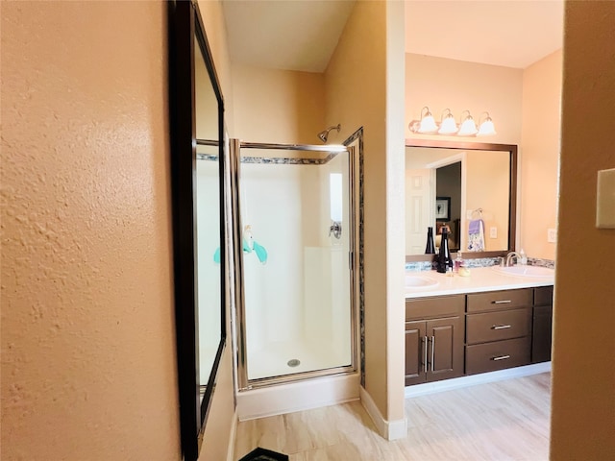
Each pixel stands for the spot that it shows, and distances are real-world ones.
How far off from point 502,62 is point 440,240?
177cm

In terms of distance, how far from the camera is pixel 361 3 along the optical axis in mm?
1720

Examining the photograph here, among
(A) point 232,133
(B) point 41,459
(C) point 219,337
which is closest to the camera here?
(B) point 41,459

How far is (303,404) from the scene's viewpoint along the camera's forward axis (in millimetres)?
1846

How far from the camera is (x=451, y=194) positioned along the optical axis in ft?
8.18

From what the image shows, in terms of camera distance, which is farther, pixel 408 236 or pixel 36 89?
pixel 408 236

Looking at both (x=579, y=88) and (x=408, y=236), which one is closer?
(x=579, y=88)

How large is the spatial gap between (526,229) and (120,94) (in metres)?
3.30

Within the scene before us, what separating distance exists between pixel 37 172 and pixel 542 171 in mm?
3339

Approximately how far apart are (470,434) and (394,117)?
197cm

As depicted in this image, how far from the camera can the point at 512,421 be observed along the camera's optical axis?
1.73 m

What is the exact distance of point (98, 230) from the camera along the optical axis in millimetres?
341

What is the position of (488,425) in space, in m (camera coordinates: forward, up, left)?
(1.69, -1.26, -1.17)

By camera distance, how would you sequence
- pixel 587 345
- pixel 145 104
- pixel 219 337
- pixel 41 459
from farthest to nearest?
1. pixel 219 337
2. pixel 587 345
3. pixel 145 104
4. pixel 41 459

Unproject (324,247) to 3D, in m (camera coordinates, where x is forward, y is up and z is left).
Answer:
(2.52, -0.16, -0.16)

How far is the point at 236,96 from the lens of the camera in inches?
97.4

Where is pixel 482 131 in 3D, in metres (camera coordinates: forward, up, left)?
(2.45, 0.93, -1.63)

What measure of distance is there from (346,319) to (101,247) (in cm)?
198

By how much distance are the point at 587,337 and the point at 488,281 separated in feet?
5.48

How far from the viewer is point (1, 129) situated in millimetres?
210

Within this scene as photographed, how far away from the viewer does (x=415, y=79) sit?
235 cm

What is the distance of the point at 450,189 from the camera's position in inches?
97.9

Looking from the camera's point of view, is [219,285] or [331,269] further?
[331,269]
